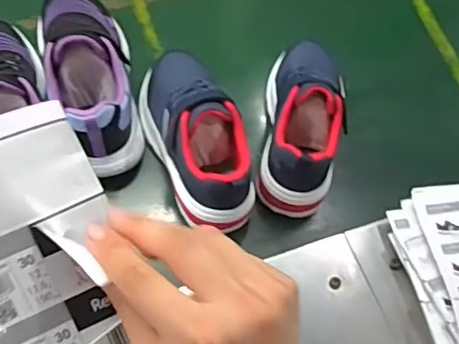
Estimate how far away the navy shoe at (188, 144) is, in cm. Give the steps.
Opposite edges: (160, 56), (241, 228)
Real size parallel to the image plane ~ 19.3 cm
Apparent size = sqrt((241 - 160)**2 + (228 - 56)**2) = 190 px
Focal length ~ 540 px
Depth = focal length * real size / apparent size = 540 * 19.3 / 190 = 54.9 cm
